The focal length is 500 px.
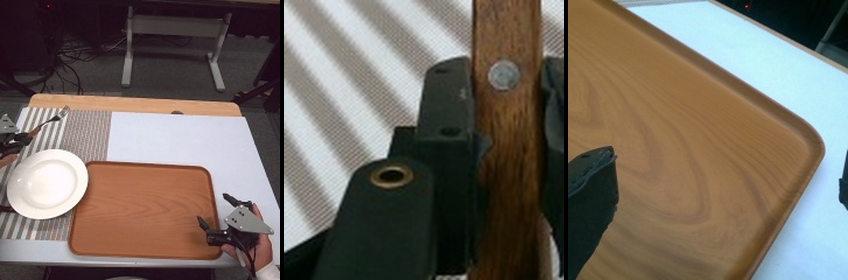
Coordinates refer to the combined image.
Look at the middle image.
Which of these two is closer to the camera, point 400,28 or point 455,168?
point 455,168

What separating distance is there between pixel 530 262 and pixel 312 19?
0.619ft

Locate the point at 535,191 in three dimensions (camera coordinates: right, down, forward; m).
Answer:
(0.022, 0.010, 0.094)

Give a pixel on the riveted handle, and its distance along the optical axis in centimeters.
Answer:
(510, 19), 10.3 centimeters

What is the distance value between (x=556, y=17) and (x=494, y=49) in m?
0.109

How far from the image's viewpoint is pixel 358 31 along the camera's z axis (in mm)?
232

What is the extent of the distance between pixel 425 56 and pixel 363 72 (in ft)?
0.094

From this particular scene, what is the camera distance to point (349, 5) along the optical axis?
0.241 m

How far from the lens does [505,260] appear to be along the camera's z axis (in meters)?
0.092

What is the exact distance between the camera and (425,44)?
0.216 meters

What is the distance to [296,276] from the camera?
7.4 cm

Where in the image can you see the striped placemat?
(335, 19)

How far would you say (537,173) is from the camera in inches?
3.76

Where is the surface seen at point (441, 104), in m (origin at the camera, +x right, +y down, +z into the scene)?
(0.003, -0.007, 0.091)

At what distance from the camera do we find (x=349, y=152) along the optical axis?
20.6 cm

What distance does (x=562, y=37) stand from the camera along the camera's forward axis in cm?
19.4

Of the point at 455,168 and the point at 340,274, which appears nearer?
the point at 340,274
